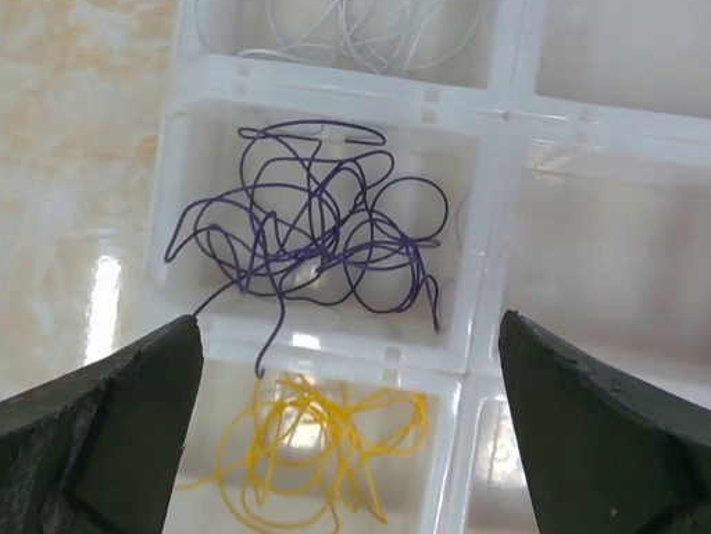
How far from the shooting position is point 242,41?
32.4 centimetres

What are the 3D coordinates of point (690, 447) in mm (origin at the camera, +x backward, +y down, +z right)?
(-65, 22, 41)

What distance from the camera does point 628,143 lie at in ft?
0.804

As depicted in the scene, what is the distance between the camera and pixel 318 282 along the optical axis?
0.333 m

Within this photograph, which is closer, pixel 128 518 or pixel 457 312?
pixel 128 518

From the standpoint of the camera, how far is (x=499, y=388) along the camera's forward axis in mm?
253

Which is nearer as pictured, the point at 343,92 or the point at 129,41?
the point at 343,92

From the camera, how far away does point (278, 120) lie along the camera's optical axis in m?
0.266

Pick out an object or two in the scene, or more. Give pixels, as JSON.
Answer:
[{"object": "yellow cables", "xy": [310, 455]}]

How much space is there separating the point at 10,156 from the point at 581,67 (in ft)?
1.168

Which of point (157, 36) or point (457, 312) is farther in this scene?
point (157, 36)

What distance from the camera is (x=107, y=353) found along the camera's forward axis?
1.130 ft

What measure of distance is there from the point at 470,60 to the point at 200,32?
0.155 m

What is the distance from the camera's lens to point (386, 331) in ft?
0.935

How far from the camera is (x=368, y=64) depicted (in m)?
0.319

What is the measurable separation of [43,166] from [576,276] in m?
0.336

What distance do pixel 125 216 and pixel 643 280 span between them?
1.048 ft

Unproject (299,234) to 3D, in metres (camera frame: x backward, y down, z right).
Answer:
(-0.330, -0.020, -0.034)
